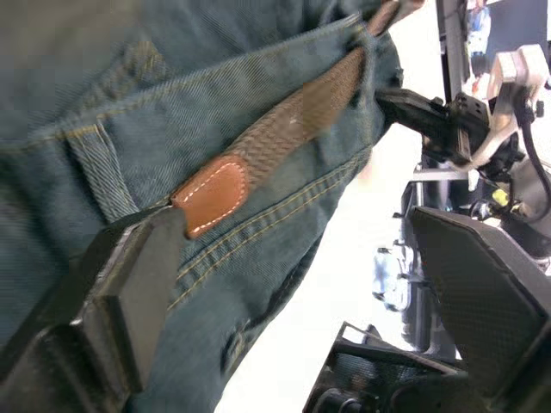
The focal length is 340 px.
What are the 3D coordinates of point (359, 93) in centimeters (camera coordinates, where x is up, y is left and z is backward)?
(8.4, -6.4, -25.3)

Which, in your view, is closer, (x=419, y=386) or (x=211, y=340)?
(x=211, y=340)

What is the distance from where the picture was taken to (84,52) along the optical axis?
0.119 m

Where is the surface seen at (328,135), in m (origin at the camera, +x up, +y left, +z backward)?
(0.049, -0.037, -0.234)

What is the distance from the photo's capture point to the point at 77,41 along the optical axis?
4.65 inches

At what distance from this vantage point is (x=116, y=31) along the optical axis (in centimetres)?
12.9

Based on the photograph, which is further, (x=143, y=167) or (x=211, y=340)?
(x=211, y=340)

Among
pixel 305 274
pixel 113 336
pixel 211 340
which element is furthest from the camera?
pixel 305 274

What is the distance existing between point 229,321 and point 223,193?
0.234 ft

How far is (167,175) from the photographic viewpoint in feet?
0.442

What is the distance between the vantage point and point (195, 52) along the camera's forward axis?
16.0cm

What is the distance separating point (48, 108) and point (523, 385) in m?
0.142

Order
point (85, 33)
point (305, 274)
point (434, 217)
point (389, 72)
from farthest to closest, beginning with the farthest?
point (389, 72) > point (305, 274) > point (85, 33) > point (434, 217)

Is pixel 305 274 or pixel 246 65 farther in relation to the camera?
pixel 305 274

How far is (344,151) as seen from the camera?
253 mm

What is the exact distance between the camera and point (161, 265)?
8.2 centimetres

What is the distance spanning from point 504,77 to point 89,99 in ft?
0.995

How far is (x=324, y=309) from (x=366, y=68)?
0.192m

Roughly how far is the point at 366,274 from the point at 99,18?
0.296 m

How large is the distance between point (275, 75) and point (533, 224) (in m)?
0.330

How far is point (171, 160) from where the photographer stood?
136mm

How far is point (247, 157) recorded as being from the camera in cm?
16.4

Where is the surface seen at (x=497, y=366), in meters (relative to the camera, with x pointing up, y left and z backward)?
(-0.032, -0.044, -0.065)
